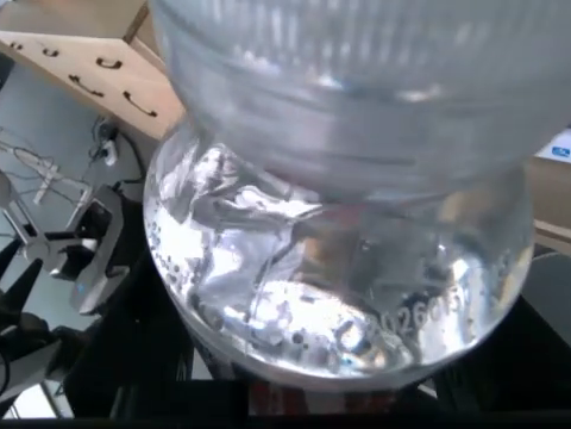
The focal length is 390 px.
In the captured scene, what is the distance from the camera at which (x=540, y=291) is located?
40.58 inches

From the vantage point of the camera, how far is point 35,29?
1.063 meters

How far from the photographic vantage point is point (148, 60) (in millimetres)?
703

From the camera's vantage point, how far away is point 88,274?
1680mm

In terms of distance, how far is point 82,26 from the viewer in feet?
2.802

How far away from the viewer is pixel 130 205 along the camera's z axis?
1.793m

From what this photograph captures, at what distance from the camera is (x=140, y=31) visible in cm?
68.7

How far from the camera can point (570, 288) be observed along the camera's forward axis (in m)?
1.000
